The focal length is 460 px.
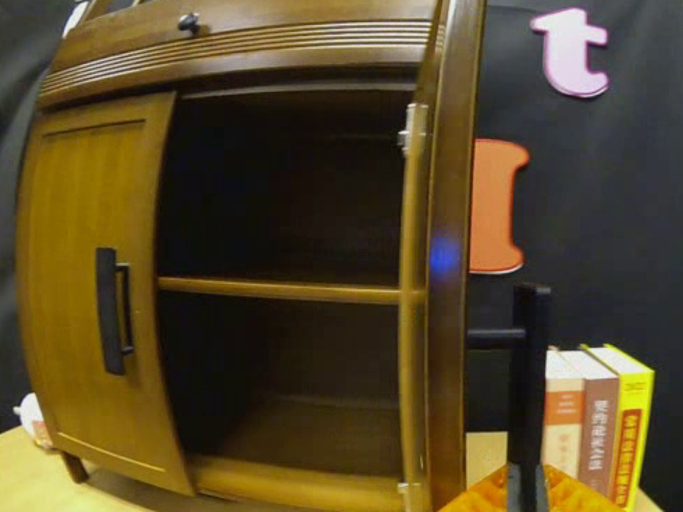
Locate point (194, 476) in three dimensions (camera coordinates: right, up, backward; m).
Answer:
(-0.230, -0.316, -0.512)

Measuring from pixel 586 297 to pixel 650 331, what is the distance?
185 millimetres

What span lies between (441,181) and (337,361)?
767 millimetres

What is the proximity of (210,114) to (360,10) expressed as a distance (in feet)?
0.789

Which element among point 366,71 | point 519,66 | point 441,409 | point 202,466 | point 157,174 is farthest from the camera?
point 519,66

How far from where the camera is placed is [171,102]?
0.461 metres

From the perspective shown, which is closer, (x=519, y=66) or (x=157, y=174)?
(x=157, y=174)

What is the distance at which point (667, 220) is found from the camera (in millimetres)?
795

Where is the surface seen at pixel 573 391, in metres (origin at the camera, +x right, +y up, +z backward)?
(0.243, -0.173, -0.417)

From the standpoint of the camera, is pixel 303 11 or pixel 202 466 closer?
pixel 303 11

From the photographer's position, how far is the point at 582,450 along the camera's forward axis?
1.357 feet

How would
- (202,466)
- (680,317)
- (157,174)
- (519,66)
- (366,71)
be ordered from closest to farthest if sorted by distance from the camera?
(366,71) → (157,174) → (202,466) → (680,317) → (519,66)

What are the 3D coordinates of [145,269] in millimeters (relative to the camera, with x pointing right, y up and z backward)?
(-225, -15, -466)

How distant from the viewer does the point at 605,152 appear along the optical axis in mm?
841

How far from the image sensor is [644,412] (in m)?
0.392

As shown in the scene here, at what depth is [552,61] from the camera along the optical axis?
2.856 feet

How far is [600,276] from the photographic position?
2.745ft

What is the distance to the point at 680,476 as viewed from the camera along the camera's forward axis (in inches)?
29.43

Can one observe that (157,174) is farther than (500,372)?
No

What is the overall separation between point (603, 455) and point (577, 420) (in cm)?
6.7

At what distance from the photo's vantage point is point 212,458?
0.558 metres

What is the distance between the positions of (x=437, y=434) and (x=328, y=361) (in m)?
0.749

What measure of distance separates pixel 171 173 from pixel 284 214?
335 mm
